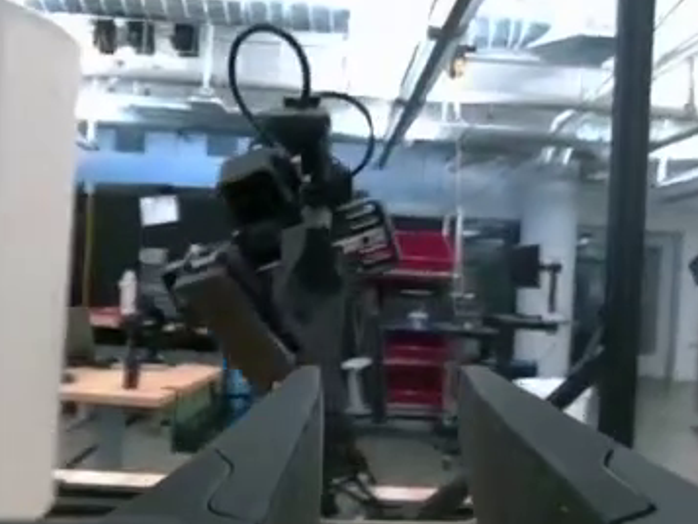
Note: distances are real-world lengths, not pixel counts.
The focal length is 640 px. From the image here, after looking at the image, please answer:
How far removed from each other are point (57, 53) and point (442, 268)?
4203 millimetres

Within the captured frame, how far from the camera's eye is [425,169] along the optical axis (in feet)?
17.224

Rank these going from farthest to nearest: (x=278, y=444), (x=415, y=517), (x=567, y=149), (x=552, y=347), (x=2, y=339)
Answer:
(x=567, y=149), (x=552, y=347), (x=415, y=517), (x=2, y=339), (x=278, y=444)

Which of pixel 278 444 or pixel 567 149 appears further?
pixel 567 149

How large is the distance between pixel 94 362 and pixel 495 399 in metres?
2.612

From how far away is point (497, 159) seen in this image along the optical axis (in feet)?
17.103

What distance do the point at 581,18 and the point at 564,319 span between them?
2.221 meters

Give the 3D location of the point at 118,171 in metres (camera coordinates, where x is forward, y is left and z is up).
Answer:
(5.208, 1.902, 0.745)

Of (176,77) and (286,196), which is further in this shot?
(176,77)

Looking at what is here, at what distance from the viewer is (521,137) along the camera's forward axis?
5227 mm

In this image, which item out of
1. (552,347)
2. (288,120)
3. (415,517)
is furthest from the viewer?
(552,347)

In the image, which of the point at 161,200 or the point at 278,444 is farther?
the point at 161,200

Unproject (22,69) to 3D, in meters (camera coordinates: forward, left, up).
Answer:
(0.288, 0.149, 0.088)

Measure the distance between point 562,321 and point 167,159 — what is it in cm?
334.1

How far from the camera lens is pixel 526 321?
3921mm

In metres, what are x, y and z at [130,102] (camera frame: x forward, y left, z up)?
(5.218, 1.801, 1.305)

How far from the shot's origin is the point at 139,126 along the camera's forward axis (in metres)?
5.243

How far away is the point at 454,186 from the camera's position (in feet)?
17.072

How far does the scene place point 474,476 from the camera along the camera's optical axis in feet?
0.315

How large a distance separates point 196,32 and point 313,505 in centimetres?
557.4

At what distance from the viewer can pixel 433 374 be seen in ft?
13.005

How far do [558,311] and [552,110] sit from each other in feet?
6.443

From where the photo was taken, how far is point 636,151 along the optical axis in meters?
0.767
